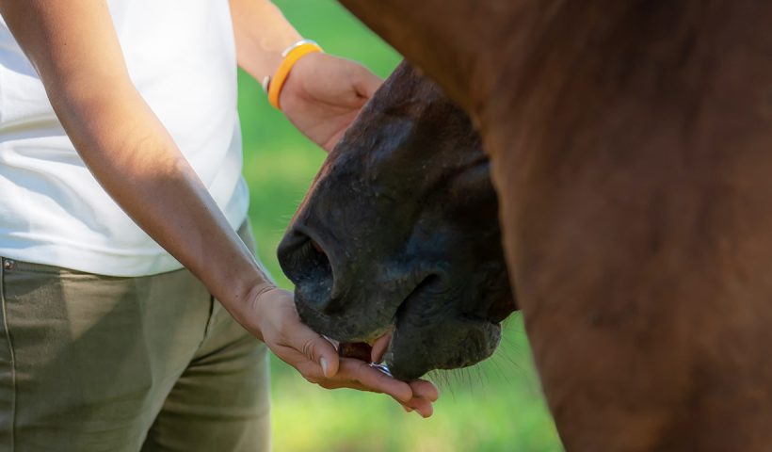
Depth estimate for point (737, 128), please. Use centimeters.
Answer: 98.2 cm.
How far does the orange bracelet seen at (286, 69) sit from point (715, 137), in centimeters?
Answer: 77.4 cm.
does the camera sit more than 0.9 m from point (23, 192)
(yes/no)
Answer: Yes.
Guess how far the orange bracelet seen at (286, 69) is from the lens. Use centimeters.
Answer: 170.7 cm.
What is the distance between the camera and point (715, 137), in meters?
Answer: 0.983 m.
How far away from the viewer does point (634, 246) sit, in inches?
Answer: 39.0 in.
